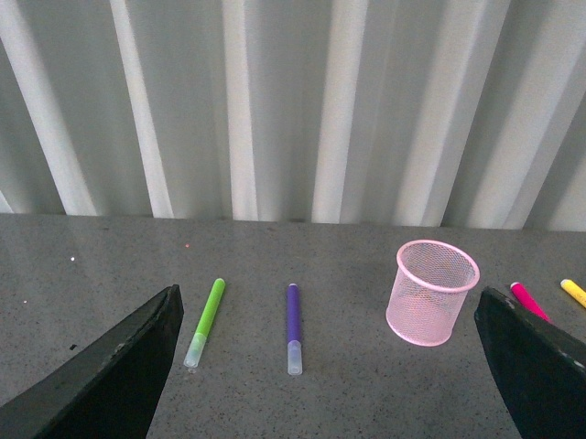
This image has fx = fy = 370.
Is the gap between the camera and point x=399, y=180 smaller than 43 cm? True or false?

False

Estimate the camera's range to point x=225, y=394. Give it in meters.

~0.369 m

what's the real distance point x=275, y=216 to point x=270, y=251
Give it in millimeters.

~105 mm

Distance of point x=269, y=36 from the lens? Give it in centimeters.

~50.1 cm

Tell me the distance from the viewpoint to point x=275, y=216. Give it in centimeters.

~67.1 cm

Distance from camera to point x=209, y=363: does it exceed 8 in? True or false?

True

